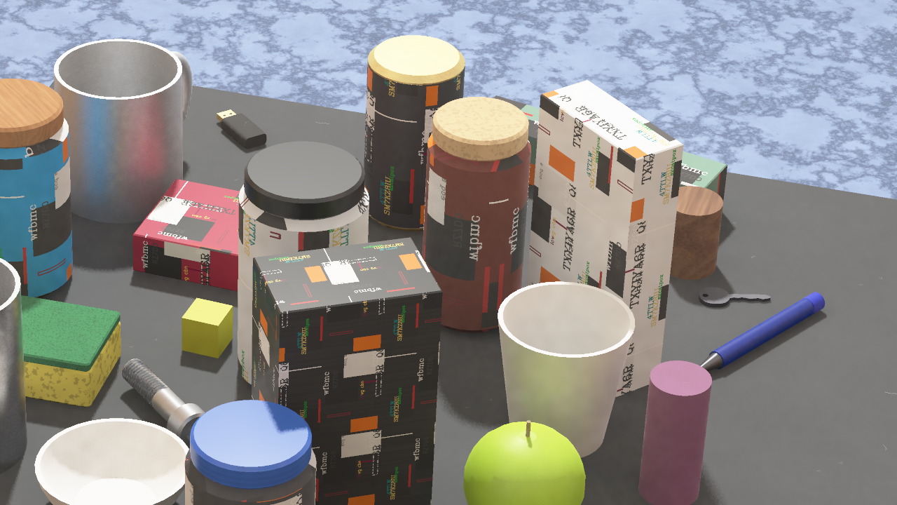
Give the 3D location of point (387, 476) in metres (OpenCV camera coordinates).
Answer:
(-0.036, 0.131, 1.617)

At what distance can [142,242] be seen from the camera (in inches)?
72.46

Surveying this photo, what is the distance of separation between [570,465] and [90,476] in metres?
0.29

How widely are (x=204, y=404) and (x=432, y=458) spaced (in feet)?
0.59

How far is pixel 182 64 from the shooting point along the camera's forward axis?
1.95 metres

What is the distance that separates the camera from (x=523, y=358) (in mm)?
1653

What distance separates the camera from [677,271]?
1876mm

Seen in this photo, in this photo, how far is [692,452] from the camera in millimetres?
1640

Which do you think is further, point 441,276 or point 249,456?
point 441,276

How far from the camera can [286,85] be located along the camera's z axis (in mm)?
4020

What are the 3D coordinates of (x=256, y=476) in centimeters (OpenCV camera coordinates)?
(-10.4, 12.1, 149.7)

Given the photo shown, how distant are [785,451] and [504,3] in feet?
8.58

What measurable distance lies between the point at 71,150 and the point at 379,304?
16.28 inches

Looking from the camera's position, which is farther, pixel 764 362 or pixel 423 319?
pixel 764 362

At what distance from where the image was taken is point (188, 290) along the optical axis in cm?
183.7

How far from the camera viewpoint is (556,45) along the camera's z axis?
13.663 ft

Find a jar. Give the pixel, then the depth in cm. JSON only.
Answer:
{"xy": [476, 208], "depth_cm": 175.3}

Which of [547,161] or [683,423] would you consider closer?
[683,423]

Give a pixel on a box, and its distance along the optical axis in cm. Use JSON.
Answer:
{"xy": [607, 210], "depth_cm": 170.0}
